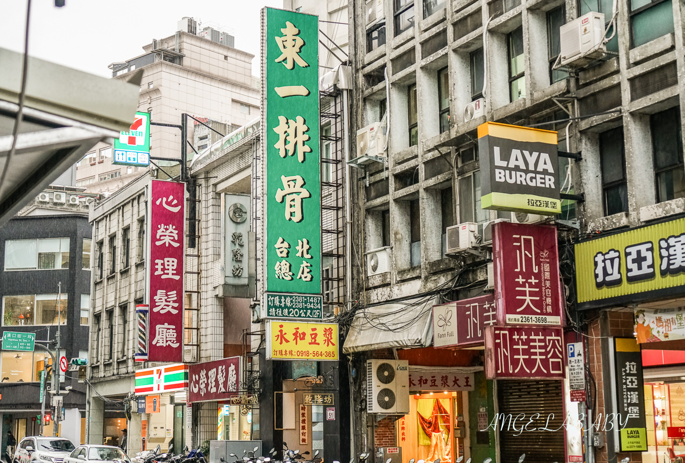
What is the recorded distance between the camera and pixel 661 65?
44.7 ft

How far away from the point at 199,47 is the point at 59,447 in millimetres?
50235

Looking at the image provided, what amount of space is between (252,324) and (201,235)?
515 centimetres

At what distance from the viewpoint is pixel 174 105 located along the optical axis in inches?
2822

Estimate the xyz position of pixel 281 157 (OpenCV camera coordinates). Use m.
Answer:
(-1.52, -1.83, 20.42)

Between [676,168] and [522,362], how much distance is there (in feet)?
13.8

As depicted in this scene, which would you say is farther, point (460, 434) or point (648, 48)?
point (460, 434)

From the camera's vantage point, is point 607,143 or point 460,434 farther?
point 460,434

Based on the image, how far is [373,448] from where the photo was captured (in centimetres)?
2075

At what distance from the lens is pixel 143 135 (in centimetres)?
3186

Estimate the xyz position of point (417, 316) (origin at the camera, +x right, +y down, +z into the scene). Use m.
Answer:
(1.71, 1.93, 18.64)

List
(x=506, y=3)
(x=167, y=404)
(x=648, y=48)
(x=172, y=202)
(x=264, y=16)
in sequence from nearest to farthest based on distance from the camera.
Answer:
(x=648, y=48) → (x=506, y=3) → (x=264, y=16) → (x=172, y=202) → (x=167, y=404)

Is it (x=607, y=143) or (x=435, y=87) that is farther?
(x=435, y=87)

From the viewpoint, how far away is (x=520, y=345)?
1456 centimetres

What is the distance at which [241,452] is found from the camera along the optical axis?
24.2 metres

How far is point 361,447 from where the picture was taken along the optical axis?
21094 mm

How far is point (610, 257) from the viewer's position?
13.9 meters

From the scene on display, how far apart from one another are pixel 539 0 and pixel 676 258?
20.6 feet

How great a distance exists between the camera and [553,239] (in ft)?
48.6

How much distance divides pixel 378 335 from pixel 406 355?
61.5 inches

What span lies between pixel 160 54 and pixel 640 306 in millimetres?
63875

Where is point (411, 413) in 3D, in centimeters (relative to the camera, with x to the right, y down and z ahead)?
(199, 527, 2380)

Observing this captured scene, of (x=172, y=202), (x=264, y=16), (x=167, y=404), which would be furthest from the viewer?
(x=167, y=404)
